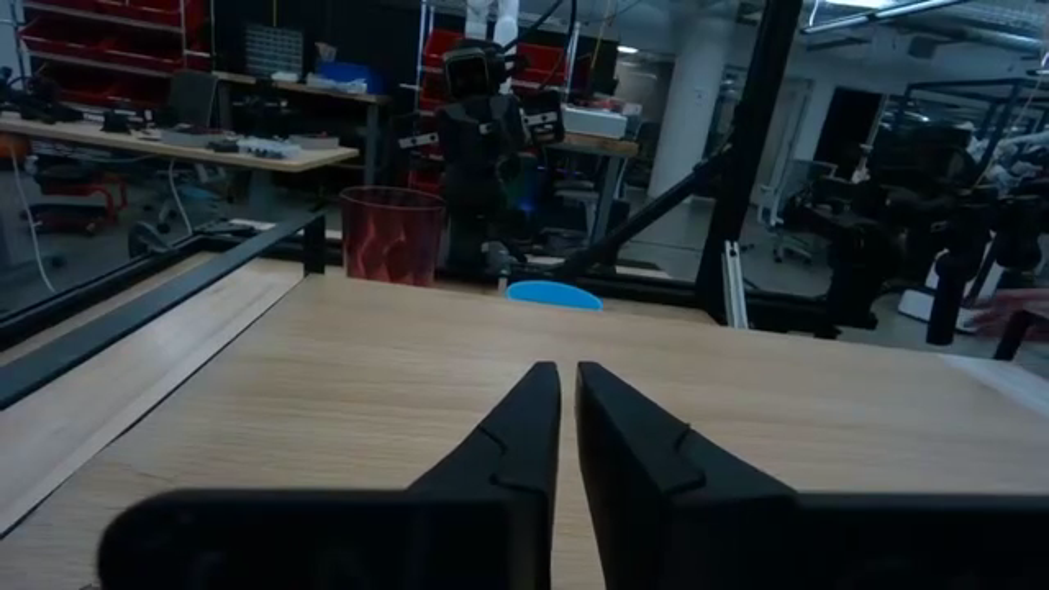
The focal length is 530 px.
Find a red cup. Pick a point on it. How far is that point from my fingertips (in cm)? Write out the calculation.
Where the fingertips would meet: pixel (577, 393), depth ≈ 11.0 cm
Red cup: pixel (390, 215), depth ≈ 43.2 cm
Forward = object depth − fingertip depth = 43.2 − 11.0 = 32.2 cm
Right of the fingertips ≈ -12.2 cm
Down from the fingertips ≈ -8.8 cm
Distance = √(forward² + right² + down²) = √(32.2² + (-12.2)² + (-8.8)²) = 35.5 cm
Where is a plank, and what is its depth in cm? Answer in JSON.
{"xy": [63, 423], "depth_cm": 36.6}
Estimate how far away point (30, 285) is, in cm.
267.3
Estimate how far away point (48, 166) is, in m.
3.322
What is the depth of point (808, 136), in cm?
374.7
